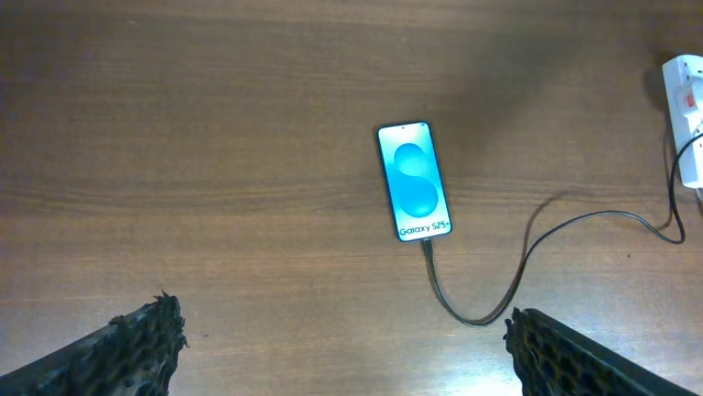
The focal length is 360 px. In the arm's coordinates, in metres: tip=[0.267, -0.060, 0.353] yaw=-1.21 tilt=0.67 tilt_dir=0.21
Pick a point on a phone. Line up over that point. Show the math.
Phone: pixel (406, 144)
Spot straight below the gripper: (315, 282)
Error right in the image ~ 0.120 m
Error up in the image ~ 0.186 m
Image right, in the arm's axes = (cos(yaw), sin(yaw)) = (cos(-1.21), sin(-1.21)) = (0.353, -0.936)
Image up, in the arm's axes = (-sin(yaw), cos(yaw)) = (0.936, 0.353)
Move = error right * image right + error up * image up = 0.120 * (0.353, -0.936) + 0.186 * (0.936, 0.353) = (0.216, -0.047) m
New position = tip + move = (0.267, -0.060) + (0.216, -0.047) = (0.483, -0.107) m
Distance to move = sqrt(0.216**2 + (-0.047)**2) = 0.221 m
Already lined up (within 0.02 m)? 0.221 >= 0.02, so no
